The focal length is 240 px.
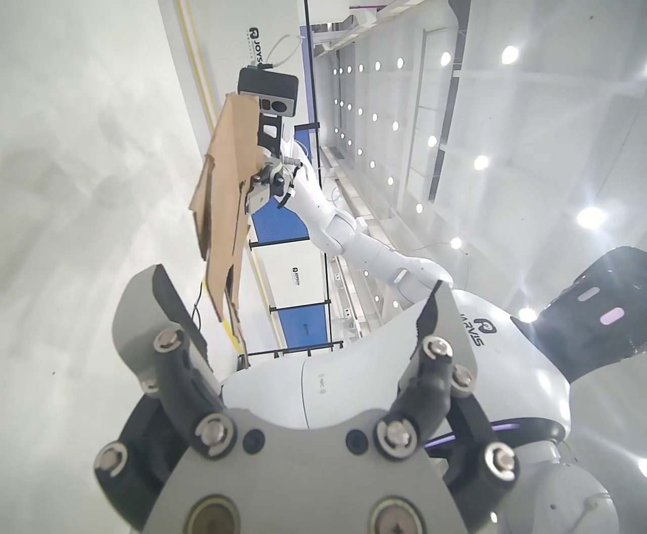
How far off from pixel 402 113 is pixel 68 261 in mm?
6411

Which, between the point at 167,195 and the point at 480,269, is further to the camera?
the point at 480,269

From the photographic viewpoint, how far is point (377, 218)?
6.535 metres

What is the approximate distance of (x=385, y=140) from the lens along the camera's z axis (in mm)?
5817

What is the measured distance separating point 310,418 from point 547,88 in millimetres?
4474

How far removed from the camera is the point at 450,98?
13.234ft

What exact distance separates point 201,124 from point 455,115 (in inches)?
161.72

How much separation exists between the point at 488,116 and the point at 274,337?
198.57 inches

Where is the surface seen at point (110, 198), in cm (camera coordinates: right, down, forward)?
(-24.6, -9.0, 28.8)

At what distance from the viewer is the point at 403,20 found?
439.4cm

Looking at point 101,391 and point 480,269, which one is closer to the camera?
point 101,391

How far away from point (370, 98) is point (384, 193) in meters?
2.362

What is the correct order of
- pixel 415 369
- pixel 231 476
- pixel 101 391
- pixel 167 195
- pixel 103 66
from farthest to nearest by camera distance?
pixel 167 195
pixel 103 66
pixel 101 391
pixel 415 369
pixel 231 476

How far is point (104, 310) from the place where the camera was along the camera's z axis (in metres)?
0.261

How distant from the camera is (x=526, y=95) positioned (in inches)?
114.57

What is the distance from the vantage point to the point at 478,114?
11.762 ft

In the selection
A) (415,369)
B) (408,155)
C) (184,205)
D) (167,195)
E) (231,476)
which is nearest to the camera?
(231,476)

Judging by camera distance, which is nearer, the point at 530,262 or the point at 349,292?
the point at 530,262

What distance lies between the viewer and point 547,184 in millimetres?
2971

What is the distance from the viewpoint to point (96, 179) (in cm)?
26.6

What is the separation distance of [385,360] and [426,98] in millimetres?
5716

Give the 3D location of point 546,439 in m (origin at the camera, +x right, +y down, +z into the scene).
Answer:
(0.345, 0.243, 0.315)

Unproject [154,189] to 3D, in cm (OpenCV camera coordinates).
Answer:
(-25.4, -13.5, 38.9)
